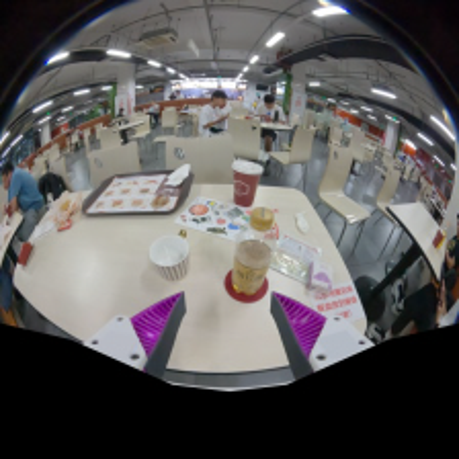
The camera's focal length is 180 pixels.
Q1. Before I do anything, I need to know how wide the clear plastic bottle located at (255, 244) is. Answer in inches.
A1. 1.9 inches

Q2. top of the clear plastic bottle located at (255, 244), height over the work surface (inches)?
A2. 7.2 inches

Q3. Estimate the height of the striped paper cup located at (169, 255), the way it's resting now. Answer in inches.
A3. 2.3 inches

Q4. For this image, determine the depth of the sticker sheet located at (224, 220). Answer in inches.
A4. 19.8 inches

